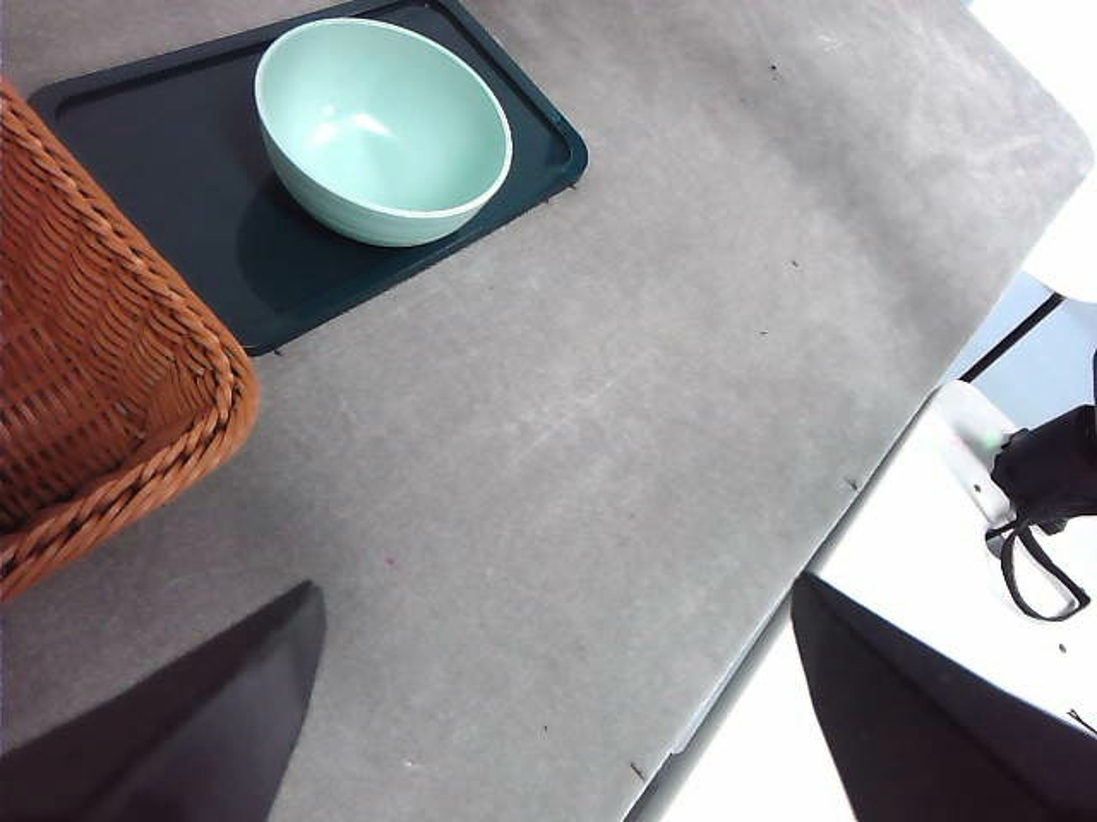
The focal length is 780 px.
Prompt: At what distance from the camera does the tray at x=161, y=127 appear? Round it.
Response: Looks like 39 cm.

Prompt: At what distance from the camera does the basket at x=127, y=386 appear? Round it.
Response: Looks like 31 cm.

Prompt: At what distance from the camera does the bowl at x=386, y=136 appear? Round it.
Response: Looks like 43 cm.

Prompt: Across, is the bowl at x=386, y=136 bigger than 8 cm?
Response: yes

